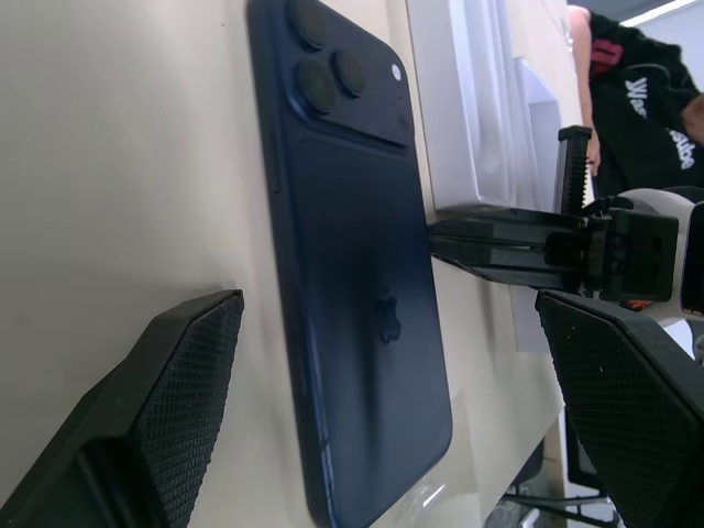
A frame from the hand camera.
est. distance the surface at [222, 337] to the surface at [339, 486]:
0.062 m
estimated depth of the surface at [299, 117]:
0.122 m
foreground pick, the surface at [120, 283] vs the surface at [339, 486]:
the surface at [120, 283]
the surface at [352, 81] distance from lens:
0.139 m
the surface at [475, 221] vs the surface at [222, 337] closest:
the surface at [222, 337]
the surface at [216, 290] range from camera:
0.102 m
